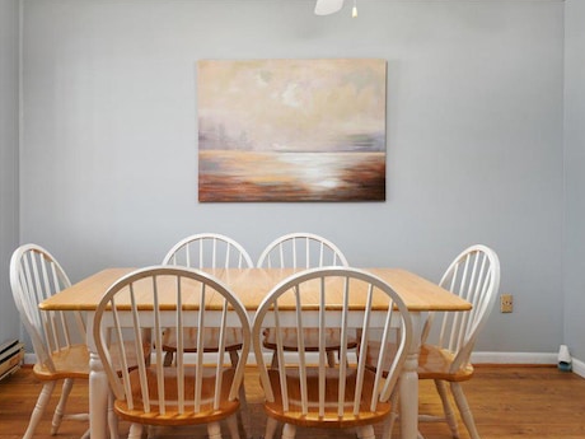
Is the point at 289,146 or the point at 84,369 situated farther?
the point at 289,146

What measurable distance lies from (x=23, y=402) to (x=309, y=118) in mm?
2282

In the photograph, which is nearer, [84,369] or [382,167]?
[84,369]

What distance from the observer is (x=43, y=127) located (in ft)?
10.5

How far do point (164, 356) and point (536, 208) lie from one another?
8.15ft

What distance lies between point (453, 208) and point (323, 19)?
147 cm

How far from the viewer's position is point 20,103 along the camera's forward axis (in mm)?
3194

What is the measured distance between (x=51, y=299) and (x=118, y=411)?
0.47m

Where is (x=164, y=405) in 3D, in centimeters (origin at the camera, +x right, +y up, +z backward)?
(-40, -58, -163)

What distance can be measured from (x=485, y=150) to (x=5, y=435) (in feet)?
10.2

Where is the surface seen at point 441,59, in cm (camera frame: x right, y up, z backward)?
(95, 103, -339)

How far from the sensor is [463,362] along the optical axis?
203 cm

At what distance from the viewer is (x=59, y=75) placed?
3.21 meters

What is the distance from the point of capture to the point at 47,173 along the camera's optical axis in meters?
3.23

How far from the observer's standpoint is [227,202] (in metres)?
3.30

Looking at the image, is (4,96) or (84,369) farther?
(4,96)

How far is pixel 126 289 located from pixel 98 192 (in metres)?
1.47

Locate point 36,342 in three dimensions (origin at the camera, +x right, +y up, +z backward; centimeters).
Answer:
(-94, -45, -187)

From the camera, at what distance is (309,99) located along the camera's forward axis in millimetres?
3292

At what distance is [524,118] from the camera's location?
344cm

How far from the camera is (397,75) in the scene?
337 cm
